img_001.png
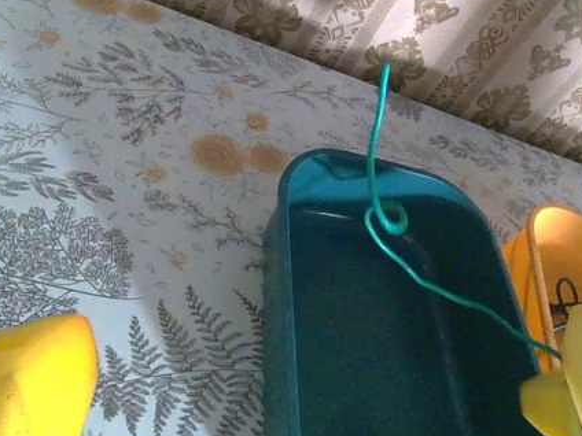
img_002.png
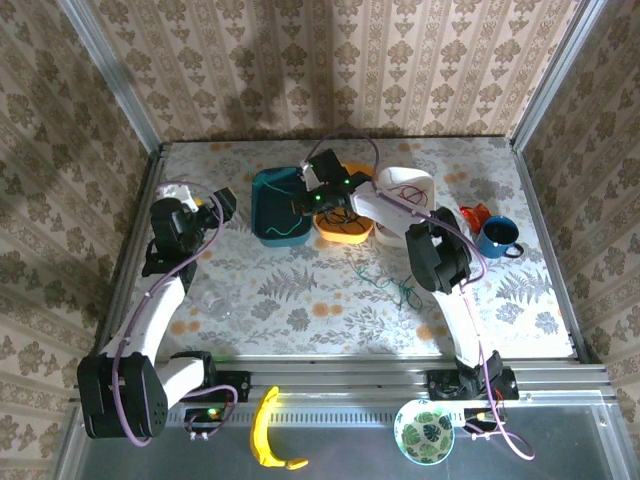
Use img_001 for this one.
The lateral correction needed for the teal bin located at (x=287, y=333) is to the left.
